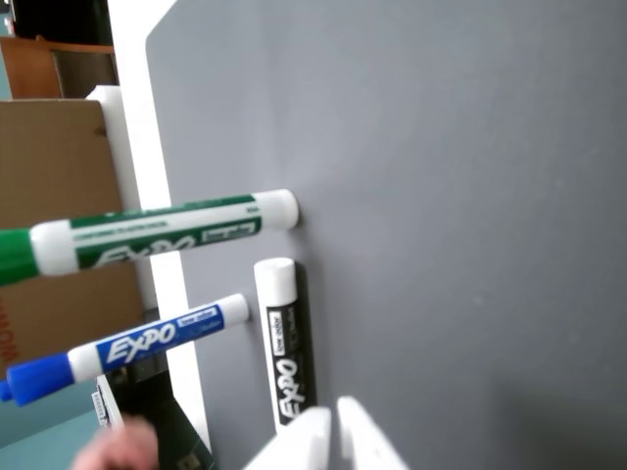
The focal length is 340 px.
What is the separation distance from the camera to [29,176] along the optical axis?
1.622 ft

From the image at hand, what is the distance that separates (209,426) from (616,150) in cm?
37.4

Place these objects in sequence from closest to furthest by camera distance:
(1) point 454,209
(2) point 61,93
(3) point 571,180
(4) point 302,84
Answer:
1. (3) point 571,180
2. (1) point 454,209
3. (4) point 302,84
4. (2) point 61,93

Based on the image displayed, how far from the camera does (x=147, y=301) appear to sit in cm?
61.1

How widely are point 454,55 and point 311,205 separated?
0.238ft

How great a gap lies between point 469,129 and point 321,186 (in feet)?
0.195

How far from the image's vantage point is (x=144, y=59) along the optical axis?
0.271 meters

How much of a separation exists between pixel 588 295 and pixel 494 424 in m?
0.046

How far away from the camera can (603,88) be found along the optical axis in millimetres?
61

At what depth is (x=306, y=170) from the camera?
0.136 meters

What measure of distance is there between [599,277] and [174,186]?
10.61 inches

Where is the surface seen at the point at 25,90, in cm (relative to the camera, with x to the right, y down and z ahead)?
(-120.8, -63.2, 141.5)

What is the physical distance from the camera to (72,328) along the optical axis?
54.7 cm

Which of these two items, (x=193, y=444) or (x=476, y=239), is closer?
(x=476, y=239)

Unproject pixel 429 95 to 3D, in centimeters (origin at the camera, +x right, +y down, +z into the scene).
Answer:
(3.1, -3.8, 8.9)

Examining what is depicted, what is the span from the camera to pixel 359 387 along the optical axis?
0.138 metres

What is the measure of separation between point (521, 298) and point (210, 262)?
0.677ft

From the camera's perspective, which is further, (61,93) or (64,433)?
(64,433)

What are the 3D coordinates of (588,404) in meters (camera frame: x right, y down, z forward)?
(0.061, 0.037, 0.074)

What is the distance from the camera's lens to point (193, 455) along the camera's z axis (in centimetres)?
201.3

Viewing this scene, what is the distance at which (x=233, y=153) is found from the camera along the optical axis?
0.182m

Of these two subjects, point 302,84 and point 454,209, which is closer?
point 454,209

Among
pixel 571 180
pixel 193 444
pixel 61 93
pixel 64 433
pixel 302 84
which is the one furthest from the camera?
pixel 64 433
